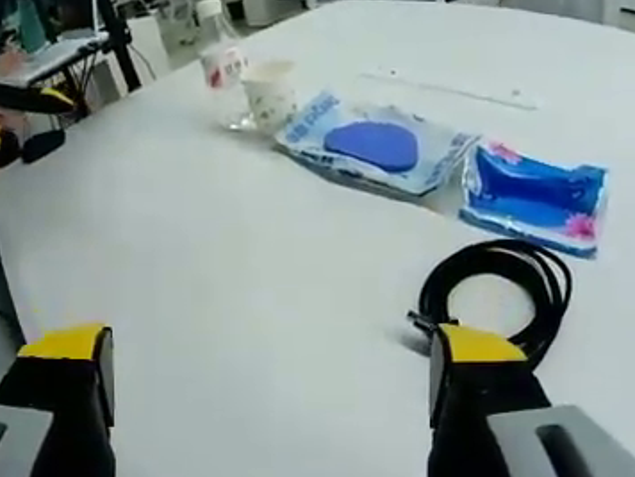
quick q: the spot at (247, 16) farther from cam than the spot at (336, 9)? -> Yes.
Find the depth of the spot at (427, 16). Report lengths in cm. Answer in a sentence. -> The distance from the camera to the spot at (427, 16) is 80.1cm.
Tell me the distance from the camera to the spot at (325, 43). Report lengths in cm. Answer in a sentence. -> The spot at (325, 43) appears at a camera distance of 72.4cm.
